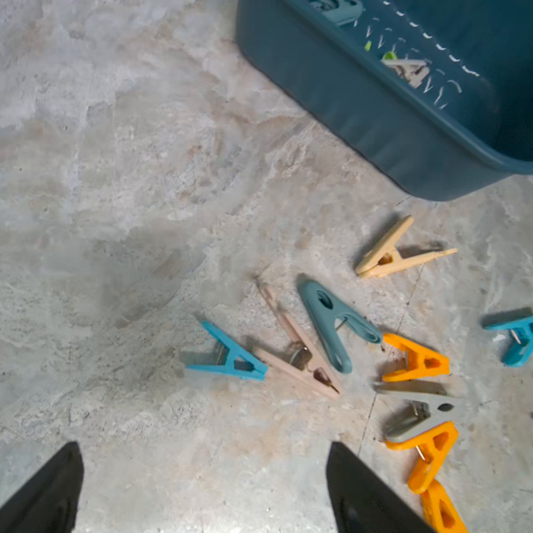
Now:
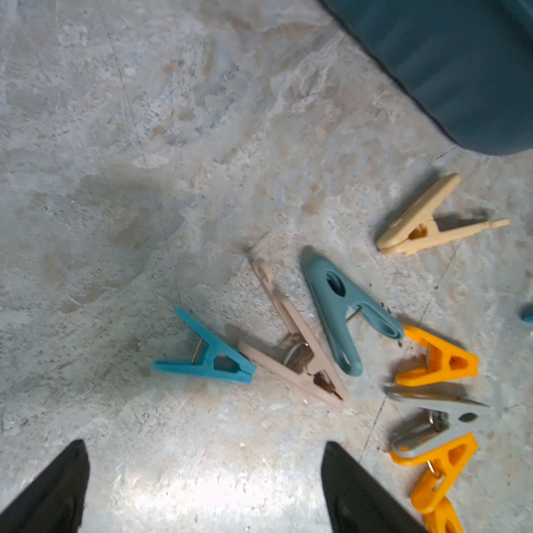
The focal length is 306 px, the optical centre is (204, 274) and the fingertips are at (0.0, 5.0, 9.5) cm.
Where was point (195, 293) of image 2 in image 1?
[216, 311]
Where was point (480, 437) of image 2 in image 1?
[461, 428]
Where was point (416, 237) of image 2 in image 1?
[384, 263]
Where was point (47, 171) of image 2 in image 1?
[105, 224]
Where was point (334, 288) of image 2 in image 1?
[323, 303]
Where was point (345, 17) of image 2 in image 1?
[315, 111]
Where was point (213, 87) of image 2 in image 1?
[223, 162]
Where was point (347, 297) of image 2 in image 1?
[335, 309]
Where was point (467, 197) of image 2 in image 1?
[424, 233]
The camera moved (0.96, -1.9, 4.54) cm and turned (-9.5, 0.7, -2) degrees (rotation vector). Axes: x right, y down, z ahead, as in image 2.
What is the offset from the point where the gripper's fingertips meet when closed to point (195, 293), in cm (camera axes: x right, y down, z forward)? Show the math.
Same point in image 1: (216, 311)
Lens distortion: small
With the camera's turn undone = (216, 311) rotated by (9.5, -0.7, 2) degrees = (212, 260)
Shift in y = 260 − 293 = -33 px
Pixels from centre = 260 − 274 = -14 px
Depth = (focal length × move down − pixels from centre × move ahead) ÷ shift = (306 × (-1.9) − (-14) × 4.54) ÷ (-33) = (-581.4 − (-63.56)) ÷ (-33) = -517.84 ÷ (-33) = 15.7 cm
Right of the camera = (x − centre x) × depth ÷ focal length = (195 − 204) × 15.7 ÷ 306 = -0.5 cm
Down from the camera = (y − centre y) × depth ÷ focal length = (293 − 274) × 15.7 ÷ 306 = 1.0 cm
From the fingertips = (right, down, depth) − fingertips = (-0.5, 1.0, 15.7) − (0.0, 5.0, 9.5) = (-0.5, -4.0, 6.2) cm
Between the fingers? no
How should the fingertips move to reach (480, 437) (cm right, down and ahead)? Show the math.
Same point in image 1: (461, 428)
Lens distortion: small
With the camera's turn undone = (461, 428) rotated by (9.5, -0.7, 2) degrees = (434, 376)
Shift in y = 376 − 437 = -61 px
Pixels from centre = 376 − 274 = 102 px
Depth = (focal length × move down − pixels from centre × move ahead) ÷ shift = (306 × (-1.9) − 102 × 4.54) ÷ (-61) = (-581.4 − 463.08) ÷ (-61) = -1044.48 ÷ (-61) = 17.1 cm
Right of the camera ≈ 15.5 cm
Down from the camera ≈ 8.6 cm
From the fingertips = (right, down, depth) − fingertips = (15.5, 8.6, 17.1) − (0.0, 5.0, 9.5) = (15.5, 3.6, 7.6) cm
Between the fingers? no
